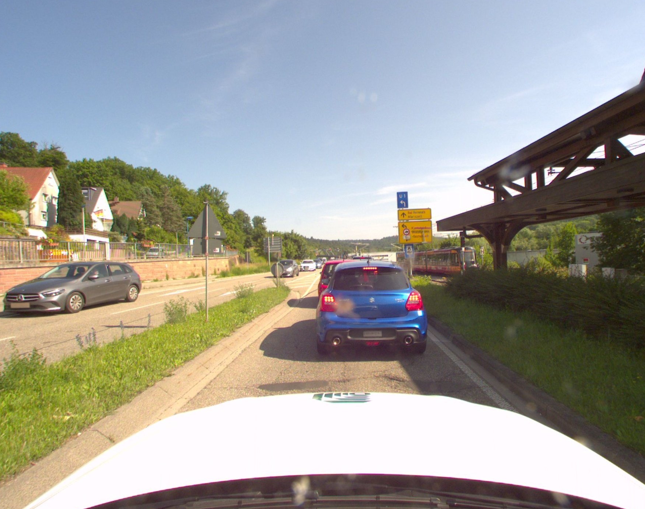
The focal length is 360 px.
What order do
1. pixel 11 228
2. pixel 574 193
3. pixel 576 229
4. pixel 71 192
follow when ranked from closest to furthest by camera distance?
pixel 574 193
pixel 11 228
pixel 71 192
pixel 576 229

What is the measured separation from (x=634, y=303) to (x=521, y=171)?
7.45m

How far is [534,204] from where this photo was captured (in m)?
8.02

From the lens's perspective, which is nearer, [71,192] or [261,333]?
[261,333]

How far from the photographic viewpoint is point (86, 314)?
1084 cm

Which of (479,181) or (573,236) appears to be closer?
(479,181)

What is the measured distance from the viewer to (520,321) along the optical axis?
21.9 ft

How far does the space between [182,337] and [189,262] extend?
80.4ft

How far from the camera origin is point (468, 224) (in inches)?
478

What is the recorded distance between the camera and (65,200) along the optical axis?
52785mm

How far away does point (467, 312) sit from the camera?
8.13 metres

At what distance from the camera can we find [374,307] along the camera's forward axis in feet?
17.3

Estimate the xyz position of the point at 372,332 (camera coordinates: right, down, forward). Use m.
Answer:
(0.77, 1.15, 5.32)

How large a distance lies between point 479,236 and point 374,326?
967 cm

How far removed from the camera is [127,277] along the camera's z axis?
1351 cm

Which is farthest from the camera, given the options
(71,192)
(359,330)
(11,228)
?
(71,192)

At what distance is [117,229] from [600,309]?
66.5m

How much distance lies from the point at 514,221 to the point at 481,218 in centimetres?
193

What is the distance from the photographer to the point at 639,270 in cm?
2778

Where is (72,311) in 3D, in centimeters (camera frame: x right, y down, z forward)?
(-785, 178, 1157)

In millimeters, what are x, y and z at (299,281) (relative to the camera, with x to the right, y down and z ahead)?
(-1451, 1781, 23477)

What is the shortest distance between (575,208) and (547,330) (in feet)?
15.6

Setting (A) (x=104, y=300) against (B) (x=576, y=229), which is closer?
(A) (x=104, y=300)
